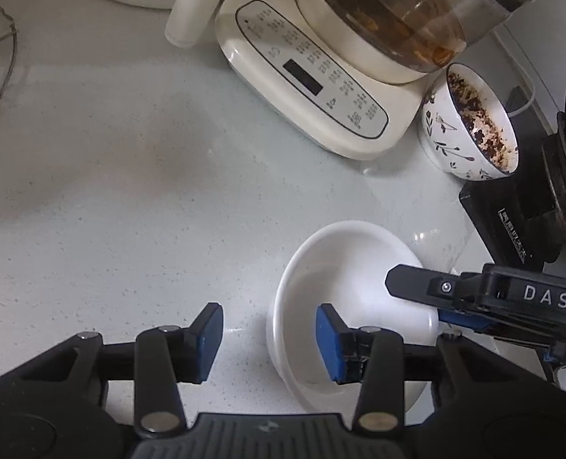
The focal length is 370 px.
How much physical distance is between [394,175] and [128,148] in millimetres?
216

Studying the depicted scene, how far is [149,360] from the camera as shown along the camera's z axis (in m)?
0.08

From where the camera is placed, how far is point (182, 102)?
0.23 meters

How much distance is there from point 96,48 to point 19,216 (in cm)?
12.7

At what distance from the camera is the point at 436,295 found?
7.20 inches

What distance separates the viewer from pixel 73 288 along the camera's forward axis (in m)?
0.17

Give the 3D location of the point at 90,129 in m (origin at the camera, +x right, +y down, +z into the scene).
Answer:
(-0.115, -0.061, 0.197)

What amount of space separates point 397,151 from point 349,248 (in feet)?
0.51

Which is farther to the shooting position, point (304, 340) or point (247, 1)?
point (247, 1)

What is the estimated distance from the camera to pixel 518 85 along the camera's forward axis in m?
0.59

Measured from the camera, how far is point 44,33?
0.634 ft

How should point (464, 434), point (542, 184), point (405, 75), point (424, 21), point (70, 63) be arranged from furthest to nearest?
1. point (542, 184)
2. point (405, 75)
3. point (424, 21)
4. point (70, 63)
5. point (464, 434)

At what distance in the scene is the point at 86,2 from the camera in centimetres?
21.4

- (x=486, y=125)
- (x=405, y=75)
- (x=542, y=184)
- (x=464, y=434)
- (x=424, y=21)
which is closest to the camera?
(x=464, y=434)

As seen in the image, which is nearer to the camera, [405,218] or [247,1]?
[247,1]

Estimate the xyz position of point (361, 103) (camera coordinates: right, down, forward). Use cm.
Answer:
(5.9, -9.4, 26.4)

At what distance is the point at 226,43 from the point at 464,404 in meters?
0.24

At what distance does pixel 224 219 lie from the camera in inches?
8.86

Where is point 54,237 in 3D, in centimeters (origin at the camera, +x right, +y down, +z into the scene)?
(-12.2, 0.5, 17.3)

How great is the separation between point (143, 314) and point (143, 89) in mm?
143

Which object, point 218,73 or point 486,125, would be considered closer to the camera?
point 218,73

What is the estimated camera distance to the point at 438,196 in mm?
339

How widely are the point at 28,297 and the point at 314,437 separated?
170mm
